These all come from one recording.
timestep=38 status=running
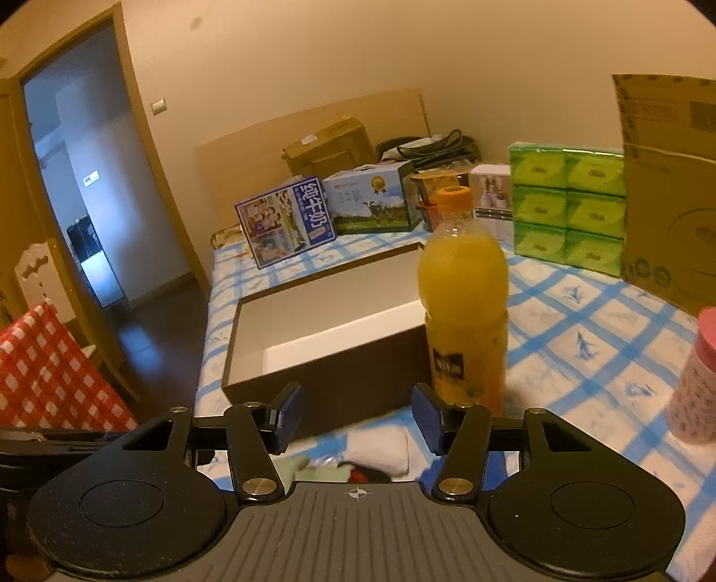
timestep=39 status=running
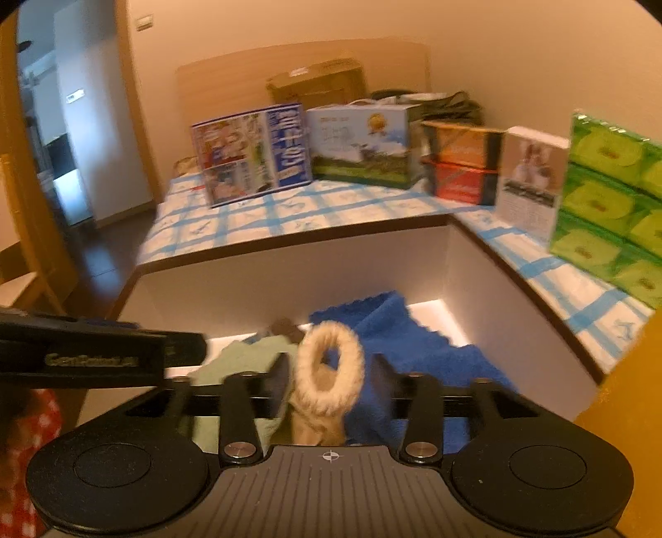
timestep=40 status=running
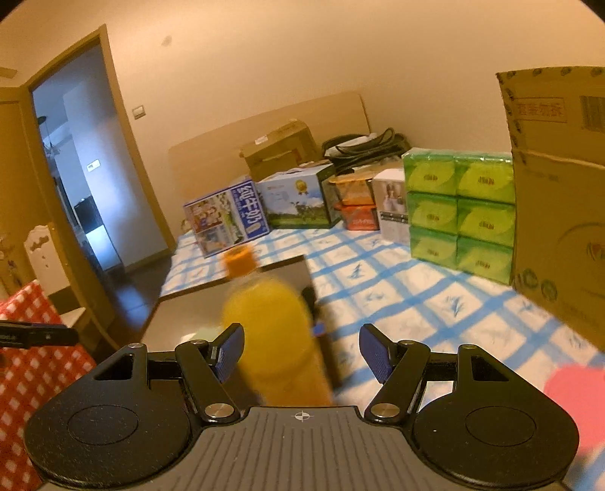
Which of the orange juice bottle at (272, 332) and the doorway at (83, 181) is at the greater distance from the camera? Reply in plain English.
I'd go with the doorway.
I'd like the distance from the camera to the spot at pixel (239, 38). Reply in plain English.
1409 mm from the camera.
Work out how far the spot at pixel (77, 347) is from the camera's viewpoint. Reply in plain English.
690 mm from the camera.
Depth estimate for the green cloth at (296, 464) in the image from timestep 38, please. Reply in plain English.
Its depth is about 335 mm.
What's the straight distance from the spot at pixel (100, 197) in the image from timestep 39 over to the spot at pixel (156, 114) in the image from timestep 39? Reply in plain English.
It's about 1610 mm.
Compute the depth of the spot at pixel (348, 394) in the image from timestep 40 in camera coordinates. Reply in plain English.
382 mm from the camera.
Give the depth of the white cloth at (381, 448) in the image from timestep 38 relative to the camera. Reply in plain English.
Roughly 381 mm from the viewpoint.
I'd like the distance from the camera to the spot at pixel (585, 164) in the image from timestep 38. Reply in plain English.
489 mm or so.
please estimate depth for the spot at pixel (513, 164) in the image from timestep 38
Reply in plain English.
Estimated at 615 mm.
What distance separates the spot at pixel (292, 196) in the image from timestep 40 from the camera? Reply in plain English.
It's roughly 994 mm from the lens.
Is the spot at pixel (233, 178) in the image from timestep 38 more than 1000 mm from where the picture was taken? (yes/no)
yes
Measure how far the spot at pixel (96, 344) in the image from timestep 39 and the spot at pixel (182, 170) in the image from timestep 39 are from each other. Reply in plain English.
Estimated: 1348 mm.
